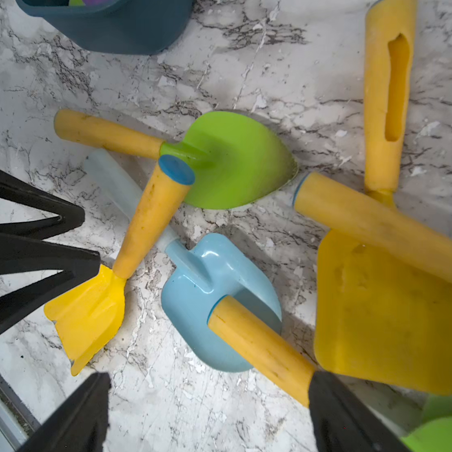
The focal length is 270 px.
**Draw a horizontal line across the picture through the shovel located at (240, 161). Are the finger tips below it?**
yes

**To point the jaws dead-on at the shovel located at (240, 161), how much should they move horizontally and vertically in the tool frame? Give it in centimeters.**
right by 2.7 centimeters; up by 4.2 centimeters

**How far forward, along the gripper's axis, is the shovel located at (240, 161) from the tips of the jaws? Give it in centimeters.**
around 14.6 centimeters

